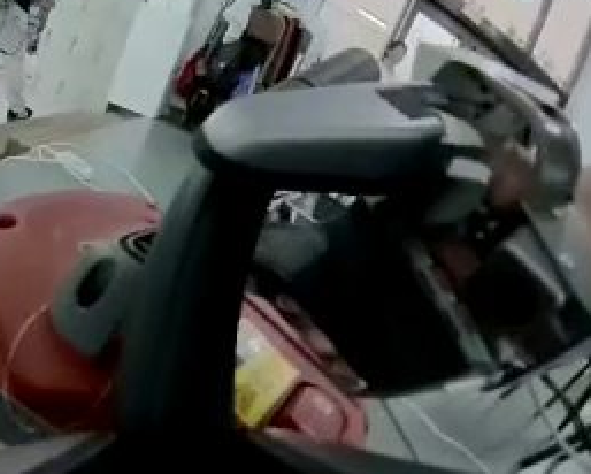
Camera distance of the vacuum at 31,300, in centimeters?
11.3 centimeters
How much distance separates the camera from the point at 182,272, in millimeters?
91 millimeters
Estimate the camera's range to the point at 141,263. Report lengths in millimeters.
121 millimeters
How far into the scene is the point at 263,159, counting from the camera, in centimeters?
9.4 centimeters
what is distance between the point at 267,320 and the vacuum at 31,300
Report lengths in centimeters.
14.1 centimeters
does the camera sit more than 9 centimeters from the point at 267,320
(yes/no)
yes
